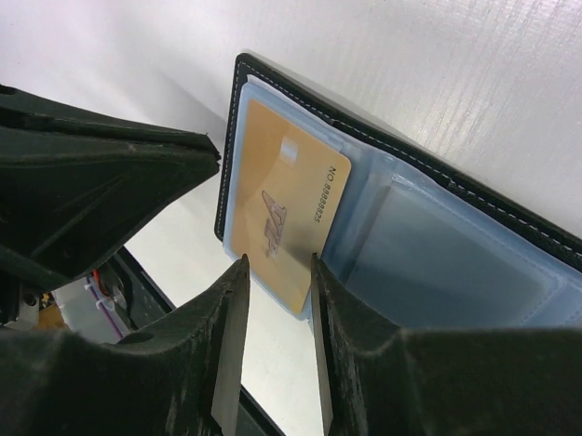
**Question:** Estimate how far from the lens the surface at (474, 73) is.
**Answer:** About 9.5 cm from the camera.

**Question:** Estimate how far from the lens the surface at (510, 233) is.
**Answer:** About 9.8 cm from the camera.

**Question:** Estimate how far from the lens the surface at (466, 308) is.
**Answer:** About 11.2 cm from the camera.

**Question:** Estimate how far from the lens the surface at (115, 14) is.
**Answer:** About 21.3 cm from the camera.

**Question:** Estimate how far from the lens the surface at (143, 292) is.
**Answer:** About 37.1 cm from the camera.

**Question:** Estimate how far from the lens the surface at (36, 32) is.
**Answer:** About 31.4 cm from the camera.

